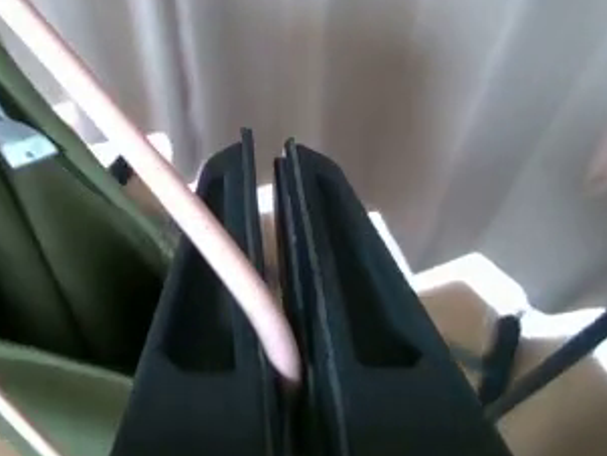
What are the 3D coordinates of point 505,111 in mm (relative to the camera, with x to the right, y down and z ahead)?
(213, -125, 733)

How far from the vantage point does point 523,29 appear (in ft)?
2.052

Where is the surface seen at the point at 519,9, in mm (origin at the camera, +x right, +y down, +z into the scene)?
(190, -195, 606)

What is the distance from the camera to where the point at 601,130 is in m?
0.714

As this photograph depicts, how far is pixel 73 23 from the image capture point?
801 mm

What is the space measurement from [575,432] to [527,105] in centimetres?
58.9

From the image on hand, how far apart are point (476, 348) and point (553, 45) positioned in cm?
60.3

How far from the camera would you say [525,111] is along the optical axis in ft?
2.375

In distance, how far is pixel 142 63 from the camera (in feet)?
2.770

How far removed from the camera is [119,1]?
0.734 m

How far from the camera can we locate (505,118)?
0.740 m

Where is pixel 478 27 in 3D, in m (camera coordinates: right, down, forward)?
(0.163, -0.189, 0.637)

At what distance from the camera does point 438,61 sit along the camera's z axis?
0.694 meters

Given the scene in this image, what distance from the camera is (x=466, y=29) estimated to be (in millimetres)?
643
